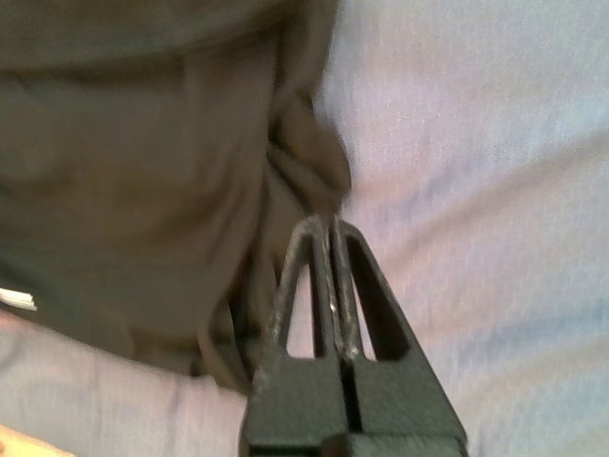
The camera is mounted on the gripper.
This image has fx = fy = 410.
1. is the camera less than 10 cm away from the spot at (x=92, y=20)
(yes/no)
no
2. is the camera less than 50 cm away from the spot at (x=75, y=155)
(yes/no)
yes
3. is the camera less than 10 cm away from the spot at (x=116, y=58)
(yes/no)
no
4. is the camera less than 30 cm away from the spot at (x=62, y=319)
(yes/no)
yes
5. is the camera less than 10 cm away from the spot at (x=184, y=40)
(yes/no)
no
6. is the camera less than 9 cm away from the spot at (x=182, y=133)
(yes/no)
no
